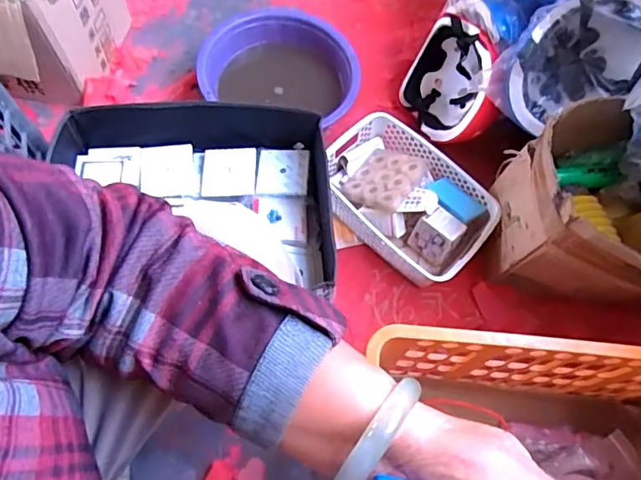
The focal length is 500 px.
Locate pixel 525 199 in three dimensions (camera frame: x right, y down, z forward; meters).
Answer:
(0.314, -0.062, 0.769)

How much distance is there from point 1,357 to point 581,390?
2.331ft

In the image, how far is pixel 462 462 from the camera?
0.243 meters

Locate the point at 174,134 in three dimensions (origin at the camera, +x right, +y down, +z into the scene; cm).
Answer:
(-24.2, -17.6, 83.1)

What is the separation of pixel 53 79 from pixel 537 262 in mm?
897

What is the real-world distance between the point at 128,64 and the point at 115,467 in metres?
0.864

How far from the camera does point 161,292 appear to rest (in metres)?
0.279

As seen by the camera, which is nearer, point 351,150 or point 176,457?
point 176,457

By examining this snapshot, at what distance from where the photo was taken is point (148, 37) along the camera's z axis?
1121 mm

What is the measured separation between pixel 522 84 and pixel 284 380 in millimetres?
711

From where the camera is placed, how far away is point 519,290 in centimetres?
86.2

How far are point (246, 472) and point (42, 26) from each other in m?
0.773

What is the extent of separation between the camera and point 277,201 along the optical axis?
0.837m

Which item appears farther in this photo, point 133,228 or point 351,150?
point 351,150

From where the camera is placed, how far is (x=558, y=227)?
0.666 meters

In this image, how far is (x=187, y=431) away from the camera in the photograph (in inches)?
29.28

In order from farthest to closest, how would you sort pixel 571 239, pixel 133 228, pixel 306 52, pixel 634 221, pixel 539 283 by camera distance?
pixel 306 52 > pixel 539 283 > pixel 634 221 > pixel 571 239 > pixel 133 228

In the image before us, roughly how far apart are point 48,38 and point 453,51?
728 millimetres

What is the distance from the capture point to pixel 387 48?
1.129m

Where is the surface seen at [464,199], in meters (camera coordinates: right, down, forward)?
(0.248, -0.070, 0.867)

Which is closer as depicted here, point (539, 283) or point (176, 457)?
point (176, 457)

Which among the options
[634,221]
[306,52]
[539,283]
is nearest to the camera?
[634,221]

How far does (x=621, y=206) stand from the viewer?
0.762 m
